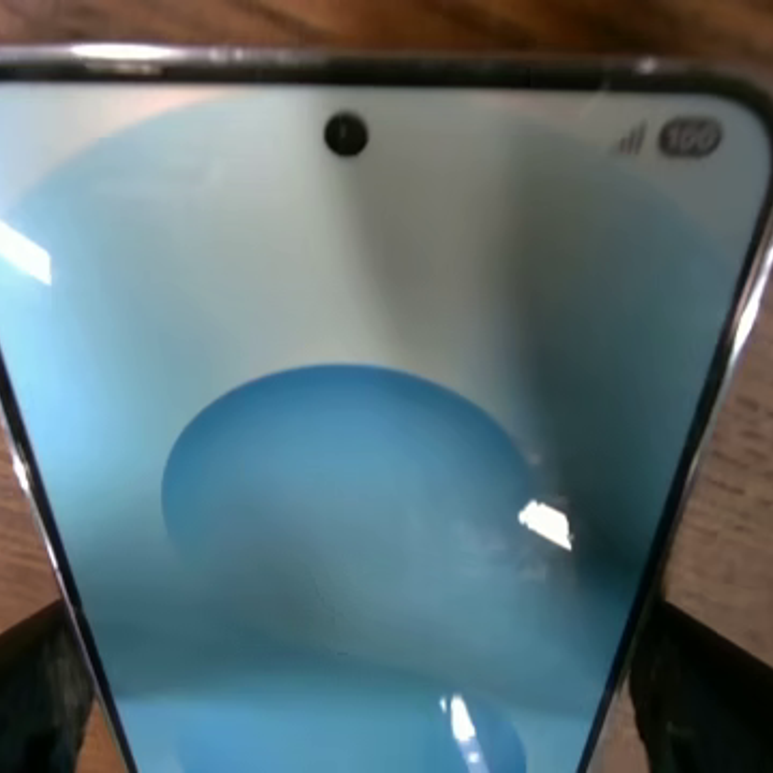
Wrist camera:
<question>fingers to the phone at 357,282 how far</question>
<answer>2.1 in</answer>
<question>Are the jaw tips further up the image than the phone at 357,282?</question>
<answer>no</answer>
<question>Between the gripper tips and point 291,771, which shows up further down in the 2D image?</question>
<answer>point 291,771</answer>
